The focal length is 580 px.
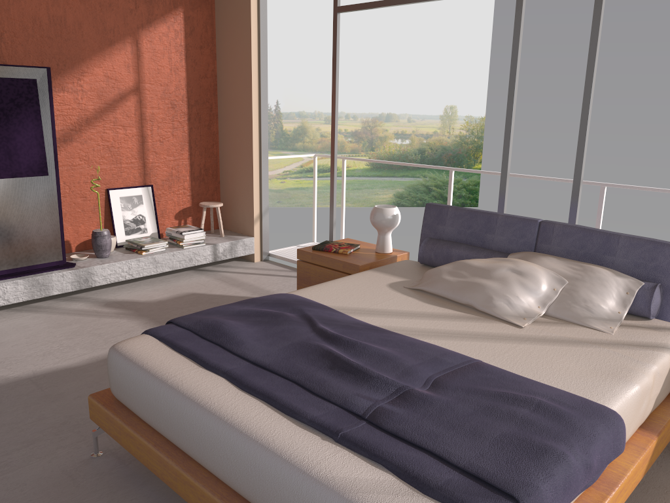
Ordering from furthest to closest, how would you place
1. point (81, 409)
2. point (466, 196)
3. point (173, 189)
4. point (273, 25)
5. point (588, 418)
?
point (466, 196)
point (273, 25)
point (173, 189)
point (81, 409)
point (588, 418)

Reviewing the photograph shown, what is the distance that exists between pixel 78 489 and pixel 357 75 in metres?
21.2

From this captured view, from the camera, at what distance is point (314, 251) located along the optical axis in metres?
4.27

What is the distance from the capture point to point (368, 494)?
1.60 metres

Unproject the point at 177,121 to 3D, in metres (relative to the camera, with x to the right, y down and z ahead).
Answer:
(-1.57, -1.29, 5.78)

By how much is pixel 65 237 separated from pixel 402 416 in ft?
13.9

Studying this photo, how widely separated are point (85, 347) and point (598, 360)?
315 centimetres

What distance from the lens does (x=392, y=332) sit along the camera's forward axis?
273cm

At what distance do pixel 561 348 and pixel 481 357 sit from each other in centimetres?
41

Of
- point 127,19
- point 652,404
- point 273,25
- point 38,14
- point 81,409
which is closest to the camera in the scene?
point 652,404

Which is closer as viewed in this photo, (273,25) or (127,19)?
(127,19)

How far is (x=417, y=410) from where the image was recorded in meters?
1.98

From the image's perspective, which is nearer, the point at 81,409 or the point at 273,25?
the point at 81,409

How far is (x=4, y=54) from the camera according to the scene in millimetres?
4586

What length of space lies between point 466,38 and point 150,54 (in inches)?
756

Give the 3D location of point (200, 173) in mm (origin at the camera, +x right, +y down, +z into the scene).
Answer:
(-1410, -813, 6083)

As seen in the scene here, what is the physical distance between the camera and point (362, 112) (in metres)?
22.5

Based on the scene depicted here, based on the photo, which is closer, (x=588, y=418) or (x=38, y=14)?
(x=588, y=418)

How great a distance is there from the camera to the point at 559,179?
180 inches

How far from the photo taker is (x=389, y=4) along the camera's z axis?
4.55 metres

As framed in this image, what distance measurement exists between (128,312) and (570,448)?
11.9 ft

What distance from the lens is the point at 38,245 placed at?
4.58 metres

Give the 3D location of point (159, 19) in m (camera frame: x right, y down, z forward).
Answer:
(-1.65, -2.18, 5.46)
